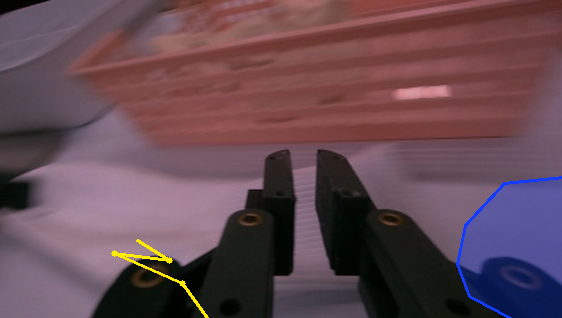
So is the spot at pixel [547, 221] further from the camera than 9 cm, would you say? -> Yep.
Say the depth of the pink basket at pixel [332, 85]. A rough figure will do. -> 16 cm.
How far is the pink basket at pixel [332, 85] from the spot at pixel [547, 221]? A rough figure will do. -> 12 cm.
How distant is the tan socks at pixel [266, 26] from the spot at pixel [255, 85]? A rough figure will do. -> 13 cm.
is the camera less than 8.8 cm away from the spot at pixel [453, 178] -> Nope.
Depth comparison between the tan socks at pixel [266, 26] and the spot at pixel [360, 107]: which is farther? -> The tan socks at pixel [266, 26].
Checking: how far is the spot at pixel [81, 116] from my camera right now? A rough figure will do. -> 30 cm.
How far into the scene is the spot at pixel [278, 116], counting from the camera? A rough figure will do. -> 19 cm.
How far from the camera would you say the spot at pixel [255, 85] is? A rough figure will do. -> 17 cm.
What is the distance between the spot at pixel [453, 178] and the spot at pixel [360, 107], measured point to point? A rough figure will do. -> 6 cm.
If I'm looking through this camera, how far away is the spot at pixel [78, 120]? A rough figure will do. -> 30 cm.
